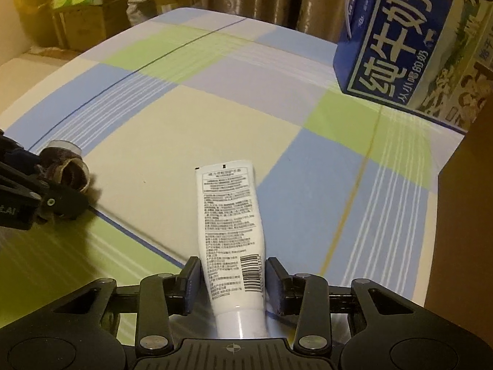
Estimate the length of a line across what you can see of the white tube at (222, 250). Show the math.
Physical span ≈ 3.7 cm
Edge pixels: (198, 252), (265, 248)
Span in the image = √((265 - 198)² + (252 - 248)²) = 67 px
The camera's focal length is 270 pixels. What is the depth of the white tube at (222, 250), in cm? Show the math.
Distance = focal length · physical span / span in the image = 270 · 3.7 / 67 = 14.9 cm
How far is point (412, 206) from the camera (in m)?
0.207
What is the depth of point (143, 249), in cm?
17.1
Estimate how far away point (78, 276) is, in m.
0.155
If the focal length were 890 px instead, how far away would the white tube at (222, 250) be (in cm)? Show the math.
Distance = focal length · physical span / span in the image = 890 · 3.7 / 67 = 49.1 cm
